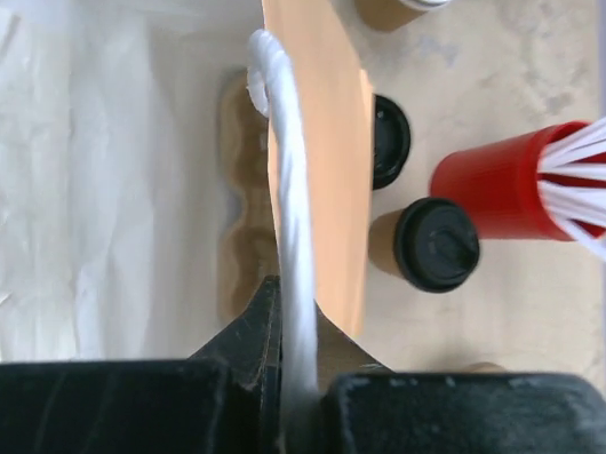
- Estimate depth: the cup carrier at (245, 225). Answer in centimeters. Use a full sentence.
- The distance between the camera and the cup carrier at (245, 225) comes out to 39.0cm.
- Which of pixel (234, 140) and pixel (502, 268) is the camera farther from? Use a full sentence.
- Seen from the camera, of pixel (234, 140) and pixel (502, 268) the further one is pixel (502, 268).
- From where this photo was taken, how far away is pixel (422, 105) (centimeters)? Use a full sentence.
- Seen from the camera, pixel (422, 105) lies at a depth of 52.5cm.
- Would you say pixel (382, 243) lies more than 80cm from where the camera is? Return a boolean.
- false
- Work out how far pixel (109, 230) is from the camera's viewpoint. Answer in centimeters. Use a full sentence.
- The distance between the lens and pixel (109, 230) is 37.8cm.
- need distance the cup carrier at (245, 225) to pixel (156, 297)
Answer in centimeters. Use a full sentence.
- The Euclidean distance from the cup carrier at (245, 225) to pixel (156, 297) measures 10.0cm.
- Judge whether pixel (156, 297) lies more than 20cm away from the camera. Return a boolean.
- true
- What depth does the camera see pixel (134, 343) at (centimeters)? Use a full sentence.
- Pixel (134, 343) appears at a camera distance of 37.8cm.
